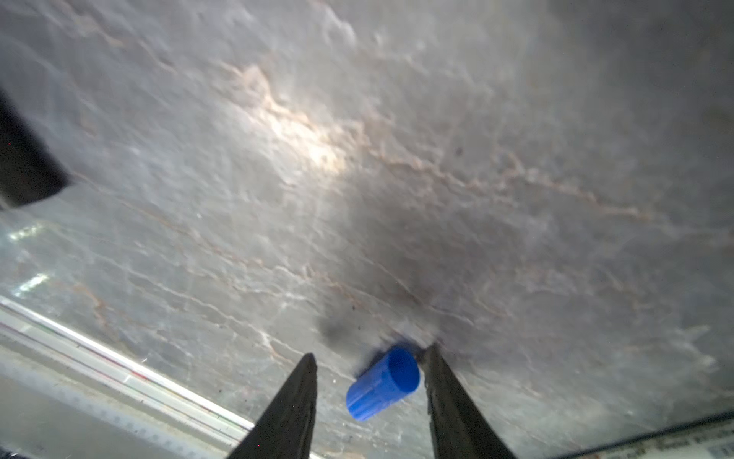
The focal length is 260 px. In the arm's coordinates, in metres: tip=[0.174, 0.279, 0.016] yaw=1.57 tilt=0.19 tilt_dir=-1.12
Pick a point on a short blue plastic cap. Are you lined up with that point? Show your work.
Short blue plastic cap: pixel (391, 380)
Spot straight below the gripper: (369, 365)
Offset right in the picture ≈ 0.008 m
Offset up in the picture ≈ 0.002 m
Picture right, in the arm's axes = (cos(yaw), sin(yaw)) = (cos(1.57), sin(1.57)) = (0.001, 1.000)
Picture up, in the arm's axes = (-sin(yaw), cos(yaw)) = (-1.000, 0.001)
Move = offset right · picture right + offset up · picture up = 0.008 · (0.001, 1.000) + 0.002 · (-1.000, 0.001) = (-0.002, 0.008) m
Goal = tip + move = (0.174, 0.279) + (-0.002, 0.008) = (0.172, 0.287) m
Length of the move = √((-0.002)² + 0.008²) = 0.008 m
Lined up (within 0.02 m)? 0.008 < 0.02, so yes
